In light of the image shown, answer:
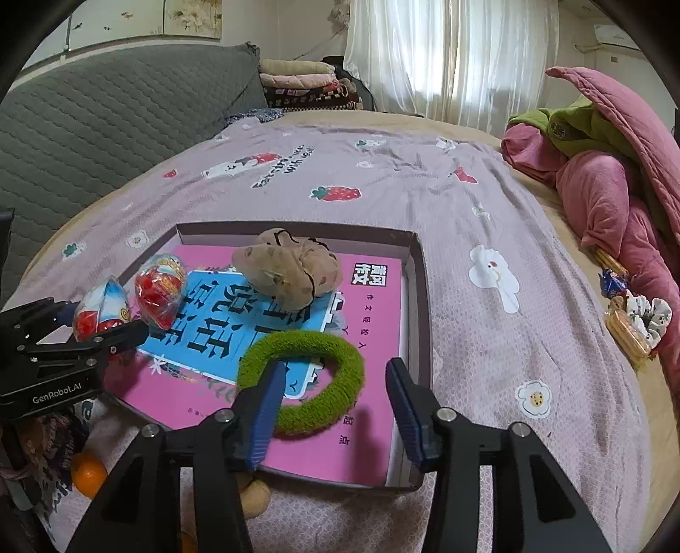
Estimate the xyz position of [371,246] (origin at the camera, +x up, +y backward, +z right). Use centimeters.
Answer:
(5.3, -26.4, 3.4)

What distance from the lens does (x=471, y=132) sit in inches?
40.24

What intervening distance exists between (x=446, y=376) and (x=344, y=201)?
0.289m

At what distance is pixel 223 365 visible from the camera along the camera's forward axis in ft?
0.565

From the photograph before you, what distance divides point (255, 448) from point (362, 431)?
8.5 cm

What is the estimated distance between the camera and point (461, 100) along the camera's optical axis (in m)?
1.761

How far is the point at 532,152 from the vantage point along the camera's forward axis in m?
0.535

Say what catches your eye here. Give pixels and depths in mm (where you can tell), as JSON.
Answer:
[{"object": "purple-grey tray", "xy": [419, 297], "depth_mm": 199}, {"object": "fuzzy green ring", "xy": [301, 380]}, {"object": "pink book", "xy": [374, 323], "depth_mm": 200}]

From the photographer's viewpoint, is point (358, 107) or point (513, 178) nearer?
point (513, 178)

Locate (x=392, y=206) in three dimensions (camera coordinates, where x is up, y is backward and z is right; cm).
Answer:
(13.4, -35.9, 8.0)

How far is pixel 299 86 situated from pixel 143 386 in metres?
1.902

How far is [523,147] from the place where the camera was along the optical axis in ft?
1.851

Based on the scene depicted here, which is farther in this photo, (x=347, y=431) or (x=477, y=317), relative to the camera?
(x=477, y=317)

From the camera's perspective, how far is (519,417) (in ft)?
0.458

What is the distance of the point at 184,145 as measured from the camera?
0.818 meters

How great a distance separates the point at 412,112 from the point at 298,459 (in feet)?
9.034

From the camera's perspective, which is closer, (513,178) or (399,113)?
(513,178)

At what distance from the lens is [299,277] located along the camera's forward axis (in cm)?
17.0
